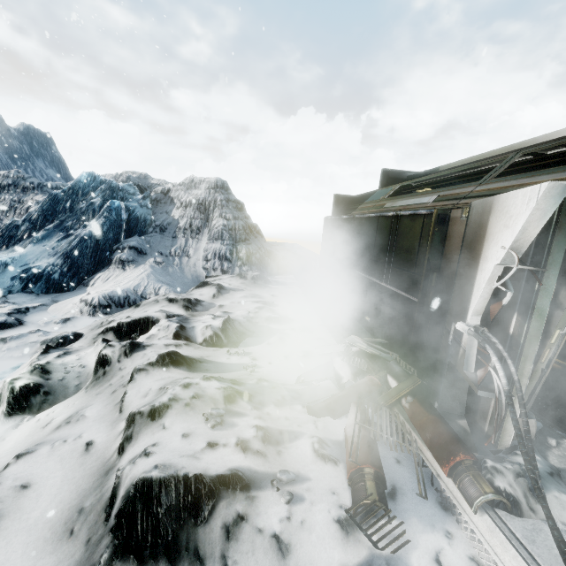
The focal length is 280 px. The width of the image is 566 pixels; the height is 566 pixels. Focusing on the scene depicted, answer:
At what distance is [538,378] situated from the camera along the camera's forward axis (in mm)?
3061

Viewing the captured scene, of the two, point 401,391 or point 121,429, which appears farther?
point 401,391

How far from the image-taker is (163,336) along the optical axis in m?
5.80

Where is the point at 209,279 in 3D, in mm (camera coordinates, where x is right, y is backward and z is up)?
(-3272, -12539, 176)

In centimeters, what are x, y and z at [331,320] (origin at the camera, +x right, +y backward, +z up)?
(123, -723, -96)

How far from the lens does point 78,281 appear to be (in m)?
11.4

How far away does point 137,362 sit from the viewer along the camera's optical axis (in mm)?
5023

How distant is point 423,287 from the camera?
460 cm

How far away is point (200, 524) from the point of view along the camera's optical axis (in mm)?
2387

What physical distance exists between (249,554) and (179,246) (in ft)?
42.9

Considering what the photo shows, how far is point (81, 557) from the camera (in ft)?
7.61

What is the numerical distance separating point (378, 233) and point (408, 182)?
2111 mm

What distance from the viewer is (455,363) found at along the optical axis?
3236mm

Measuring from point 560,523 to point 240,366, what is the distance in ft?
13.9

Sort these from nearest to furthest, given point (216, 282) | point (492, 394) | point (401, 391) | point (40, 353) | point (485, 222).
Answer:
1. point (492, 394)
2. point (485, 222)
3. point (401, 391)
4. point (40, 353)
5. point (216, 282)

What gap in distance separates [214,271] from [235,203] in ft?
15.2

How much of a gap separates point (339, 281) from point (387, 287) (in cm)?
322

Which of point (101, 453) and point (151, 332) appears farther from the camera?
point (151, 332)

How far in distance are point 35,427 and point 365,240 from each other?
7.11 meters

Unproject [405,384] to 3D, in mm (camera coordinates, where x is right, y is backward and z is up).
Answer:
(1718, -3969, -1420)

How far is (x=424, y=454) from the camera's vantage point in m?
3.14

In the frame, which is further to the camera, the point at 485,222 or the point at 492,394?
the point at 485,222

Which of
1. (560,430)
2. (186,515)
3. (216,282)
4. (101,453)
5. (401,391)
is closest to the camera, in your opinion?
(186,515)
